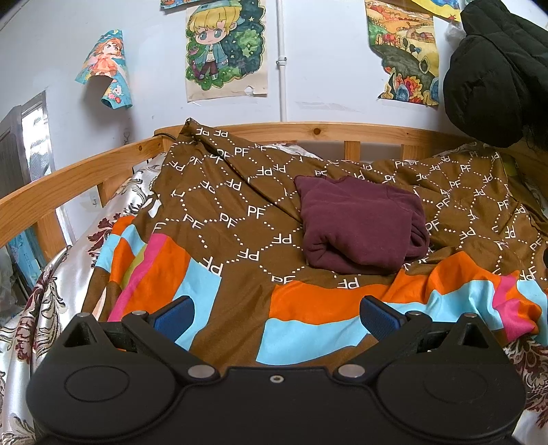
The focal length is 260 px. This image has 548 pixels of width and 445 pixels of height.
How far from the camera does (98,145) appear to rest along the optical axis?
75.5 centimetres

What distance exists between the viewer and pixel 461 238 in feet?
1.175

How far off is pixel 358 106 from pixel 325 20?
0.312m

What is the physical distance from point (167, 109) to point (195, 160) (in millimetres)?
414

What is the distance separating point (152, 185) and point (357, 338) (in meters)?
0.445

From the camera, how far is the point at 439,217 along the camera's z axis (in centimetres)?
42.0

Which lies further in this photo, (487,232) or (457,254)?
(487,232)

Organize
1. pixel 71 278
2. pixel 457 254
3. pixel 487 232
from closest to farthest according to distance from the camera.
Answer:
pixel 71 278 < pixel 457 254 < pixel 487 232

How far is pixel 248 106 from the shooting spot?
0.711 meters

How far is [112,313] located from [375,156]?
764mm

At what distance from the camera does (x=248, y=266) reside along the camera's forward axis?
0.363 m

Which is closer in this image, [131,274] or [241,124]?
[131,274]

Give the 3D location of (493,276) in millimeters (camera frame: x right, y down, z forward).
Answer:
(295, 53, 251)

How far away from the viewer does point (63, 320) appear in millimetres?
185

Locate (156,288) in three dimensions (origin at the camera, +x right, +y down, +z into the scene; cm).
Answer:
(-12.4, 5.4, 24.1)

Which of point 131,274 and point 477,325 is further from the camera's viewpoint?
point 131,274

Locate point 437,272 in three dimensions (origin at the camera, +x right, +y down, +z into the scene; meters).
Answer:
(0.230, 0.051, 0.311)

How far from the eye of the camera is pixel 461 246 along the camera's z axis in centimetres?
34.8

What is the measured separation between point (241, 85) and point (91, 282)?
69.0cm

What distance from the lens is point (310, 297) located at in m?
0.315

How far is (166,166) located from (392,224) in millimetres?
415

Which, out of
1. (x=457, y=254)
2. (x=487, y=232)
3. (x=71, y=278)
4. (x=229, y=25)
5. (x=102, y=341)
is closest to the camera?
(x=102, y=341)

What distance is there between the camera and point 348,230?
353mm
